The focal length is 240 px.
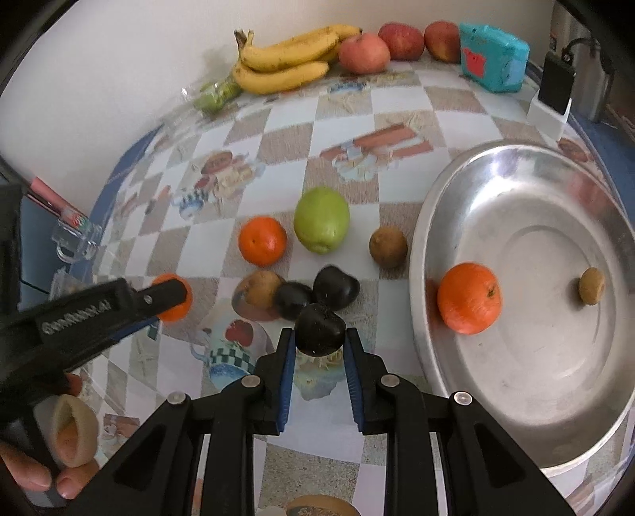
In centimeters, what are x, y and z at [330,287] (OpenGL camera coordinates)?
(0.8, -0.8, -14.6)

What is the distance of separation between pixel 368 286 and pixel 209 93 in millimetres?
412

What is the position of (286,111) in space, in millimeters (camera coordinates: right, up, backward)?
(-39, 209, -264)

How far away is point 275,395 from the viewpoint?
72 mm

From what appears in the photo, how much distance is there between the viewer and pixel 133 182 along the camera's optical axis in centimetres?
36.4

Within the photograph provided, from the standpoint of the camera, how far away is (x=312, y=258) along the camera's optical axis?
181 mm

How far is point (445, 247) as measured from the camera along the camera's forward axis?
138 millimetres

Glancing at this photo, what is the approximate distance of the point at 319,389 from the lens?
0.146m

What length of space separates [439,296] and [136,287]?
322 mm

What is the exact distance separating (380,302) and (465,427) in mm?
107

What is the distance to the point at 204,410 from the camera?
6.5 centimetres

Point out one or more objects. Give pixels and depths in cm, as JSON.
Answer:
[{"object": "dark plum", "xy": [319, 329], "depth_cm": 11.5}, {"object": "worktop", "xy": [286, 131], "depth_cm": 24.8}]

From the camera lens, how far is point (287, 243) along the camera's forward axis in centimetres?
19.2

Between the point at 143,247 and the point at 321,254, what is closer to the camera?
the point at 321,254

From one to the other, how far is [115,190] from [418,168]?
0.649 meters

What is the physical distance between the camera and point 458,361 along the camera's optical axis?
119mm

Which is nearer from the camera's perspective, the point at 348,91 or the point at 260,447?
the point at 260,447

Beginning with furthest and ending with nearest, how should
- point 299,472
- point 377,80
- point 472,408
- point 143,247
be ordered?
point 143,247 > point 377,80 > point 299,472 > point 472,408
